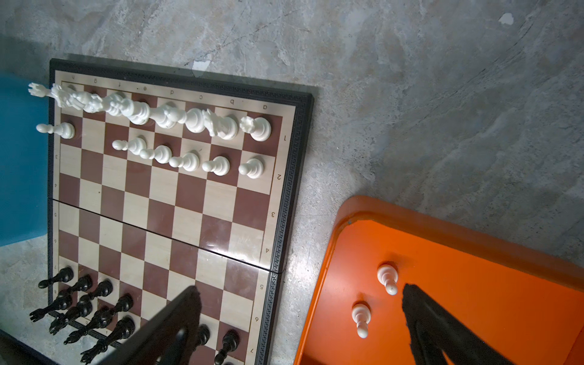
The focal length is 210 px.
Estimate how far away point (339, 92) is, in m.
0.17
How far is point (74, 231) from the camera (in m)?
0.23
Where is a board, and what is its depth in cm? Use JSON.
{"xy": [161, 228], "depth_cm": 20.4}
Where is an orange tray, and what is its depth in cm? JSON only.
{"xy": [509, 290], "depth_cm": 15.2}
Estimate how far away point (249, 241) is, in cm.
18.4
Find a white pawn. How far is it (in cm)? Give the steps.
Pixel: (217, 166)
Endpoints: (206, 161), (229, 168)
Size in pixels = √((229 − 206)² + (168 − 161)²) = 24 px
True size ≈ 2.0 cm
Depth = focal length × true size ÷ size in pixels = 210 × 2.0 ÷ 24 = 17.5 cm
